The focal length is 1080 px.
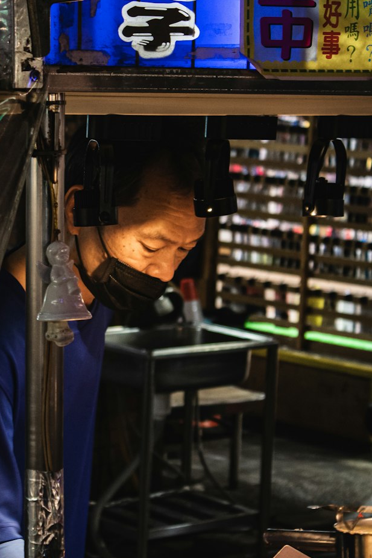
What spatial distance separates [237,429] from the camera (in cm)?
710

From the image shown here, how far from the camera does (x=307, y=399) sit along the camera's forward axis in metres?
8.62

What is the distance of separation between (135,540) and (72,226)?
3895mm

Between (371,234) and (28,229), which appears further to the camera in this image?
(371,234)

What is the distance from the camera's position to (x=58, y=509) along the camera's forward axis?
1.65 metres

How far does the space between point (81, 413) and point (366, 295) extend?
6484 mm

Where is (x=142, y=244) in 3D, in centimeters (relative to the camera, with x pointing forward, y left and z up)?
(232, 9, 7)

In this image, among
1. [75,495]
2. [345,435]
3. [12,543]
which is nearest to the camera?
[12,543]

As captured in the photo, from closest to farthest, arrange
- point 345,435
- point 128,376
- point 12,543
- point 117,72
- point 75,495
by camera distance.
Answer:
point 117,72, point 12,543, point 75,495, point 128,376, point 345,435

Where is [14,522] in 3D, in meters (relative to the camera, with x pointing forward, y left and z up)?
(2.08, 0.33, -0.47)

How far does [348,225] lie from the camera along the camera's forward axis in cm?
886

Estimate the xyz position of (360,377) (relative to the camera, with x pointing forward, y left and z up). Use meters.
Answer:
(8.25, -1.33, -0.75)

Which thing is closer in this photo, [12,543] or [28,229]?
[28,229]

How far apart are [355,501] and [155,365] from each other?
2066 millimetres

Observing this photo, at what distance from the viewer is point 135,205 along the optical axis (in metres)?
2.30

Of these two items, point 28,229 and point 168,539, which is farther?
point 168,539

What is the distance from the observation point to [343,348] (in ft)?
28.4

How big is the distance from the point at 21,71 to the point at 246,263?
27.1 ft

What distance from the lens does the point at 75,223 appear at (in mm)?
1956

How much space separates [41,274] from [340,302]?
293 inches

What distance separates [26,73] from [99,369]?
48.4 inches

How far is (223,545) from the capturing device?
611cm

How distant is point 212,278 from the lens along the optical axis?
9.93 meters
